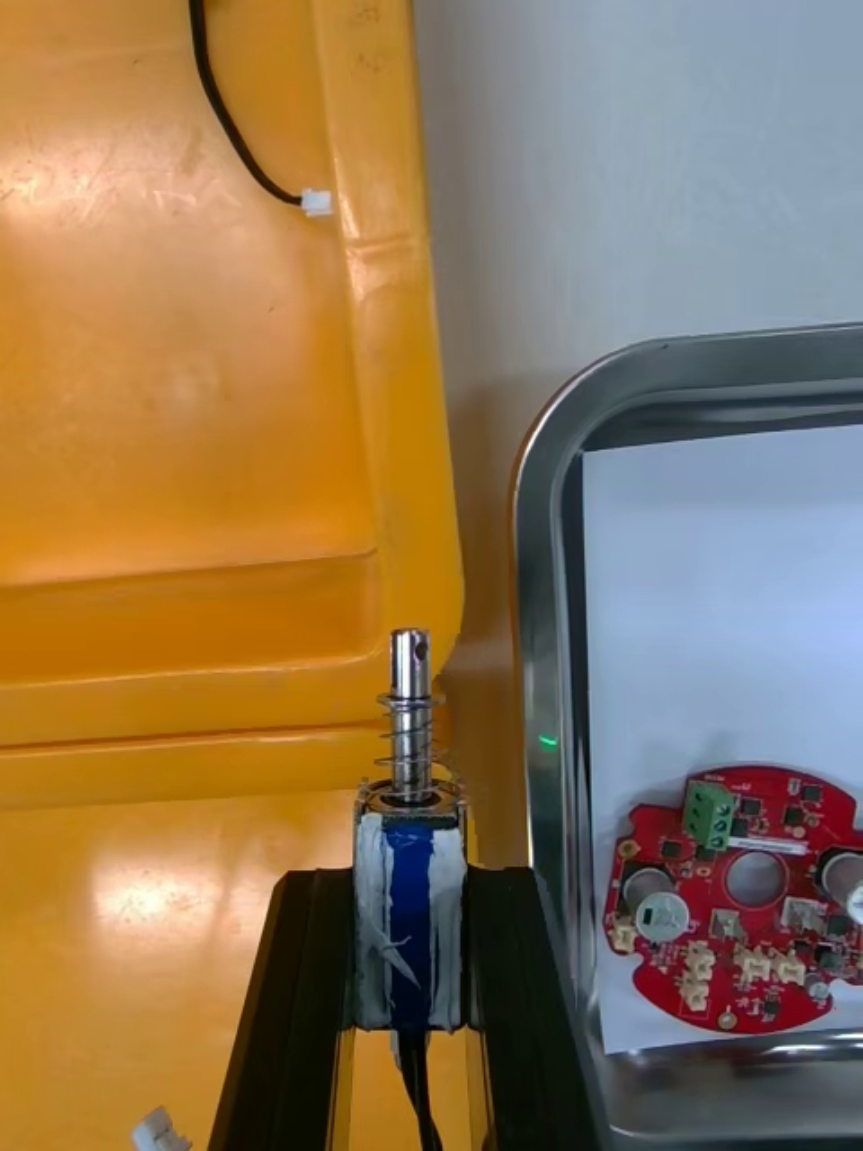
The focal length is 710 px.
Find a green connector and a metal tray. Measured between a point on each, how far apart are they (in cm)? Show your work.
Green connector: at (709, 813), depth ~ 21.7 cm
Metal tray: at (781, 1088), depth ~ 23.5 cm
Offset across the image ~ 10.4 cm
Depth offset = 23.5 - 21.7 = 1.8 cm
Distance = sqrt(offset across the image**2 + depth offset**2) = sqrt(10.4**2 + 1.8**2) = 10.6 cm
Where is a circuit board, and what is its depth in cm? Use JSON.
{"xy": [732, 957], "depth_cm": 22.5}
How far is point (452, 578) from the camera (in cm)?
13.9
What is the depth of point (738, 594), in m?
0.207
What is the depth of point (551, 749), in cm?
19.2
